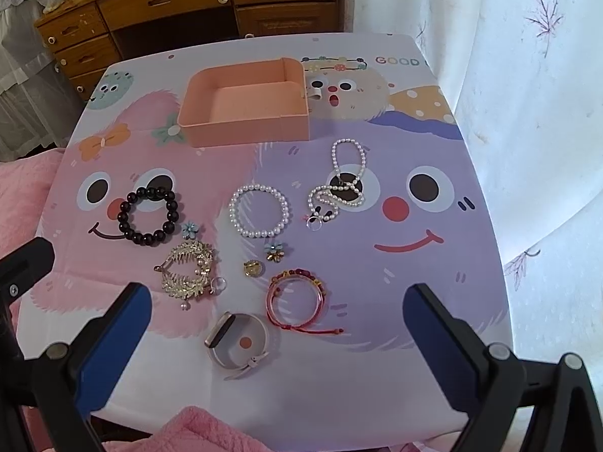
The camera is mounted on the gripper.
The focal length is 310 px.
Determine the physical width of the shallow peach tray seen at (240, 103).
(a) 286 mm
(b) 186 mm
b
